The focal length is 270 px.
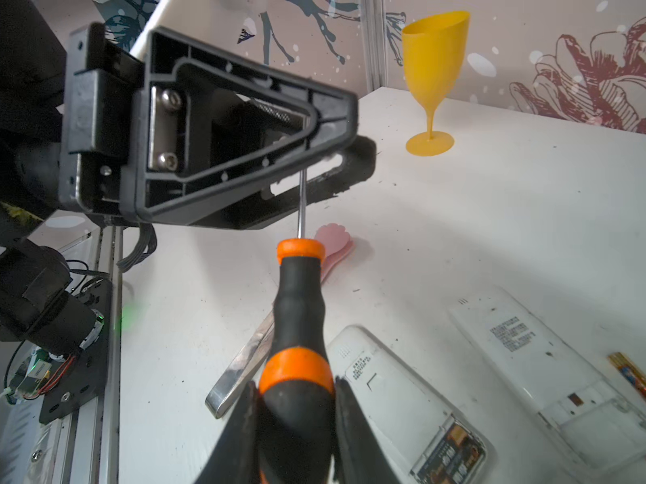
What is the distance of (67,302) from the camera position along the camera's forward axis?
1.026 feet

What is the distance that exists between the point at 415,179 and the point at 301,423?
410mm

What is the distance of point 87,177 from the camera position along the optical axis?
0.09 meters

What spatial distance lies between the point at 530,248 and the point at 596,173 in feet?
0.48

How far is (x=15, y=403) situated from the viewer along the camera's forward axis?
0.30 meters

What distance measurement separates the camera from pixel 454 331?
0.27 meters

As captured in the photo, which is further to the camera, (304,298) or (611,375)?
(611,375)

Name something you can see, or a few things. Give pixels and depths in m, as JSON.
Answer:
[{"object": "batteries", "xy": [451, 453], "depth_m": 0.201}, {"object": "screwdriver", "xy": [298, 293], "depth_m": 0.092}]

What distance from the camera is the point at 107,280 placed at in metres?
0.42

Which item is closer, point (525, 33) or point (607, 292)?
point (607, 292)

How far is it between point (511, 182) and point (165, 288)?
0.50m

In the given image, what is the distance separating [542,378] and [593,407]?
2.8cm

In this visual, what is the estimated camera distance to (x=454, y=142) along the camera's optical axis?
1.559ft

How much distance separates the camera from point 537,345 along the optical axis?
23.1 cm

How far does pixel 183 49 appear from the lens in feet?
0.30

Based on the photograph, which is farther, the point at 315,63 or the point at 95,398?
the point at 315,63

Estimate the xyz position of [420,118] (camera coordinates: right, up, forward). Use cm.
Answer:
(18.9, 23.0, 55.8)

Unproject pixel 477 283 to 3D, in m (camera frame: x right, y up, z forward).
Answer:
(0.156, -0.040, 0.296)
